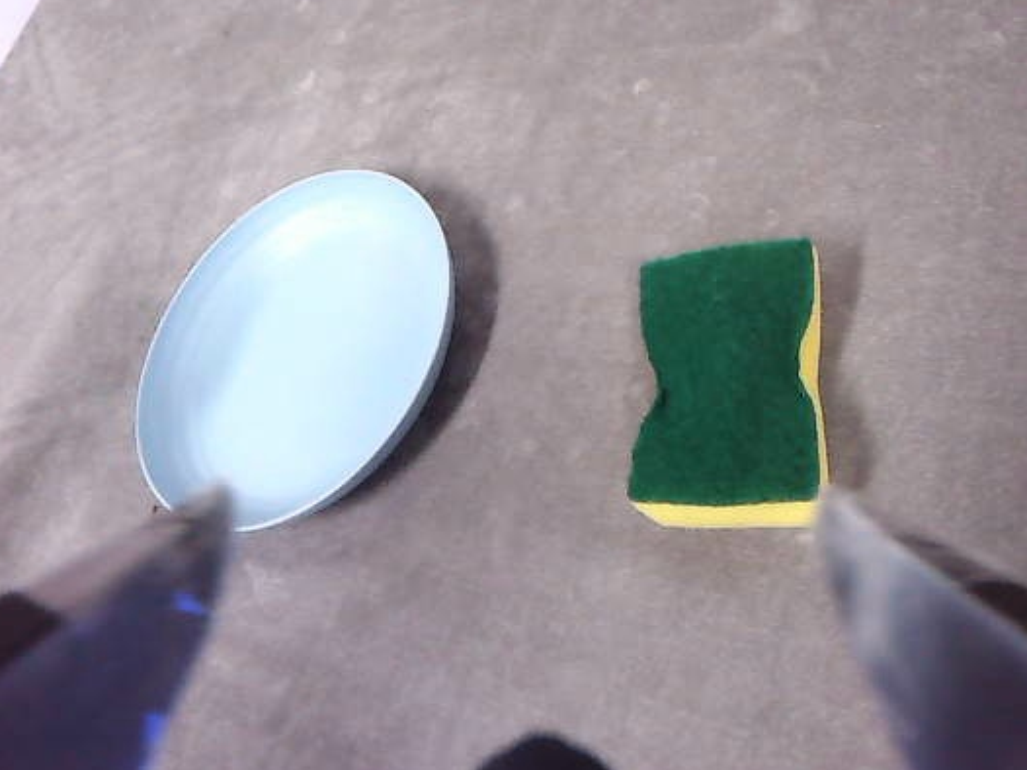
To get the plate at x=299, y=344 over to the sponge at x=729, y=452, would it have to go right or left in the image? right
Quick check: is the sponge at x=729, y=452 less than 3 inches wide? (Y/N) Y
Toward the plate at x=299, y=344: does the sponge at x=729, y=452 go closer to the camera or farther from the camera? farther
